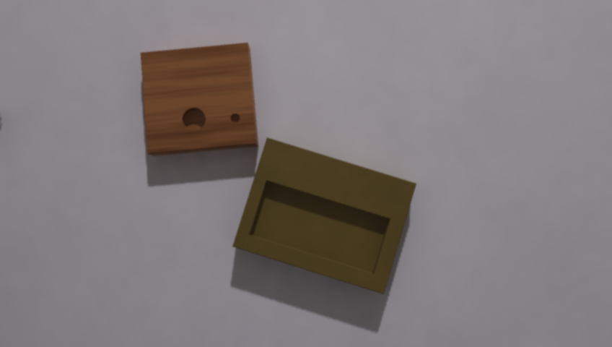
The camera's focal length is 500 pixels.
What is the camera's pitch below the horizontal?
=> ~86°
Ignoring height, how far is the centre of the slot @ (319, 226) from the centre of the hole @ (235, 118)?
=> ~9.3 centimeters
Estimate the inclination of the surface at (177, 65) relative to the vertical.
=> ~90°
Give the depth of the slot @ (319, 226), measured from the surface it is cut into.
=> ~0.7 centimeters
